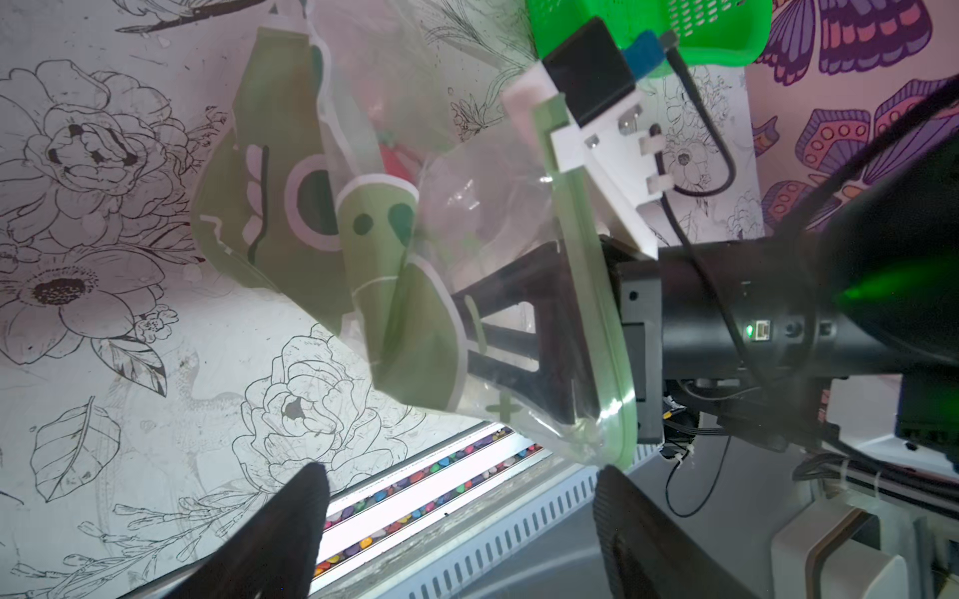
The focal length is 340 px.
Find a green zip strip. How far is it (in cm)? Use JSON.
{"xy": [551, 117], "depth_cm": 12.4}
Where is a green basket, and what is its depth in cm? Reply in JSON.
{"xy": [720, 30], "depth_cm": 36.2}
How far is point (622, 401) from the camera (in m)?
0.12
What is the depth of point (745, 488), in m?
0.49
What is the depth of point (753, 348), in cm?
13.0
